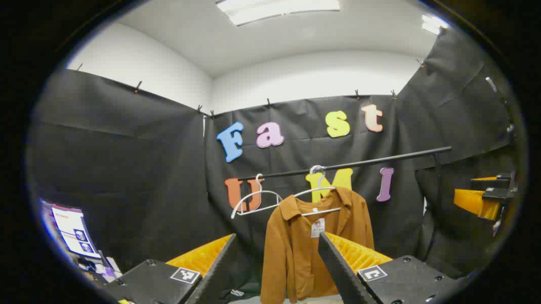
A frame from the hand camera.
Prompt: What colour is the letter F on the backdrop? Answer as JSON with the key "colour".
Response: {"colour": "blue"}

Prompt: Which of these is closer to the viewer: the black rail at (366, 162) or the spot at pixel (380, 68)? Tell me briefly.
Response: The black rail at (366, 162) sits closer.

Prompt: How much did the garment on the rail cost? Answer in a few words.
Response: Can't tell from the photo.

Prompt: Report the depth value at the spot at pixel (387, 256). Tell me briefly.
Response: Its depth is about 28.0 inches.

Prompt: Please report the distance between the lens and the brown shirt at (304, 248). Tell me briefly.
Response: 17.2 inches or so.

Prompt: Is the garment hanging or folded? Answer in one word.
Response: Hanging

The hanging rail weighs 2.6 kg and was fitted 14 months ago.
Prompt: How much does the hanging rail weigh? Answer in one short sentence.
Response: The hanging rail weighs 2.6 kg.

